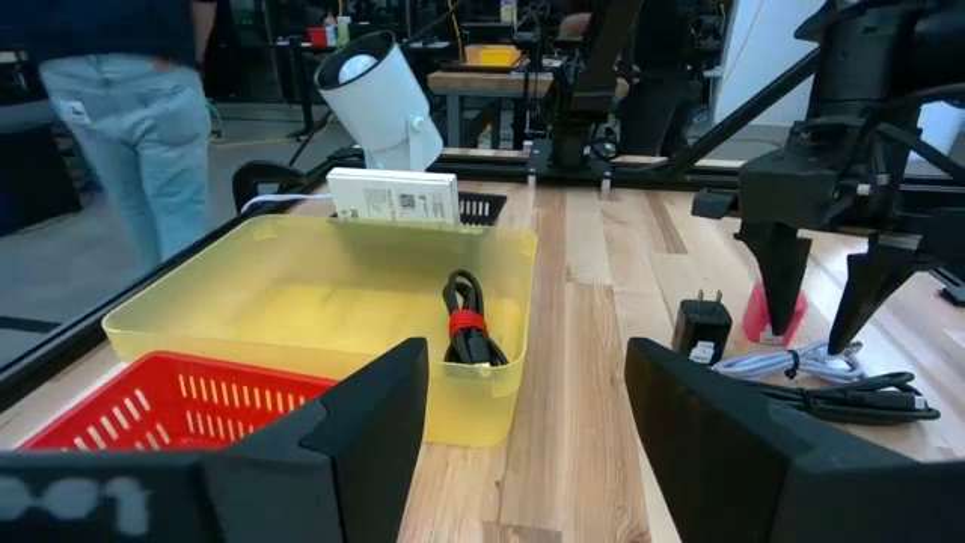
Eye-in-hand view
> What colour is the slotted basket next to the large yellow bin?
Red
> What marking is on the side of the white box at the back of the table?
It has a small square black-and-white code and some printed text.
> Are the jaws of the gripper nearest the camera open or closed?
Open
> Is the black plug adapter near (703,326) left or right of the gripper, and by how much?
Around 14.4 centimeters right.
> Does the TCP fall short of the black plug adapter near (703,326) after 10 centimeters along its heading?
yes
